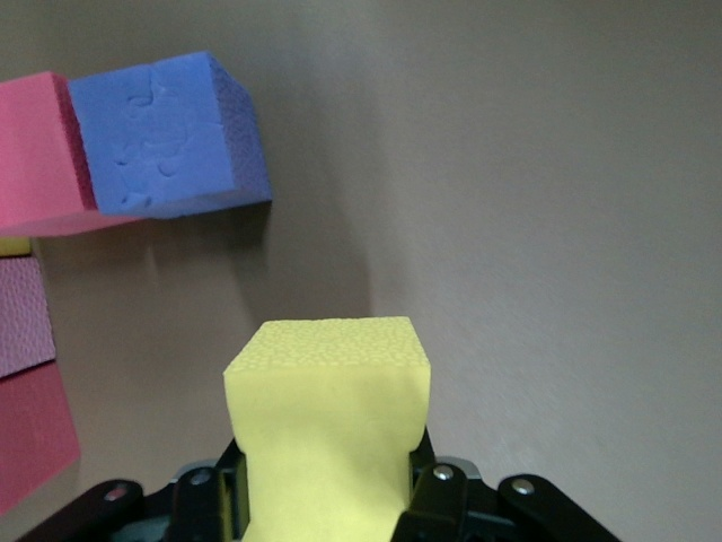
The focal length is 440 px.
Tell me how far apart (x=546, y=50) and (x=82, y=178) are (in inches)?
9.27

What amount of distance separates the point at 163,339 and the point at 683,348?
0.957 ft

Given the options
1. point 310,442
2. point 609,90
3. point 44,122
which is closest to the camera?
point 310,442

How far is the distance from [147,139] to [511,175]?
178 mm

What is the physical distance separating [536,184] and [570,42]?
7.5 centimetres

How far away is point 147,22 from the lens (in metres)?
0.239

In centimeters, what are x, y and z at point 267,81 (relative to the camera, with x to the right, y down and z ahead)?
(-5.2, -10.4, 23.7)

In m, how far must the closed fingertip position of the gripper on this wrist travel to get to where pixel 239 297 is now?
0.113

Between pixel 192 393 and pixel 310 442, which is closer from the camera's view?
pixel 310 442

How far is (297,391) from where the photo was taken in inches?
4.76

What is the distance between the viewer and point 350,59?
234mm

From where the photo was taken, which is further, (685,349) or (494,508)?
(685,349)

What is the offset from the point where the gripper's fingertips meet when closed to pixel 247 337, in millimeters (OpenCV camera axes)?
(-56, -23, 87)

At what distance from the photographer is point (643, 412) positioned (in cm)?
24.0

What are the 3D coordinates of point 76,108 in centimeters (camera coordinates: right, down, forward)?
(-12.3, -7.0, 18.5)

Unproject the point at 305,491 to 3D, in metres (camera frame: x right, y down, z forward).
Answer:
(-0.017, 0.064, 0.126)

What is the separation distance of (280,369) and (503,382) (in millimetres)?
163

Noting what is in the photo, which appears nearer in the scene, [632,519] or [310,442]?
[310,442]

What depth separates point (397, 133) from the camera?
235 millimetres

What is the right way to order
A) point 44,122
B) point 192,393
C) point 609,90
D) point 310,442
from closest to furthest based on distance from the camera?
point 310,442
point 44,122
point 609,90
point 192,393

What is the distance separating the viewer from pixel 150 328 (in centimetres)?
25.4

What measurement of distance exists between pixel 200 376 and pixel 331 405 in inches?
6.31

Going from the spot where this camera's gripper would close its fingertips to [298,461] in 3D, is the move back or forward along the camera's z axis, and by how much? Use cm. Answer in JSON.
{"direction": "back", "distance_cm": 3.9}

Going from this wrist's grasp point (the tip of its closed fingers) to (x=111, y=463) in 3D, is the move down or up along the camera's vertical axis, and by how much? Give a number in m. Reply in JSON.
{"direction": "down", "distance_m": 0.056}

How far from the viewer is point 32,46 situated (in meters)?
0.244

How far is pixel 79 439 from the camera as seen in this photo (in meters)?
0.263

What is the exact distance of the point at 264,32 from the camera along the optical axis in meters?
0.235
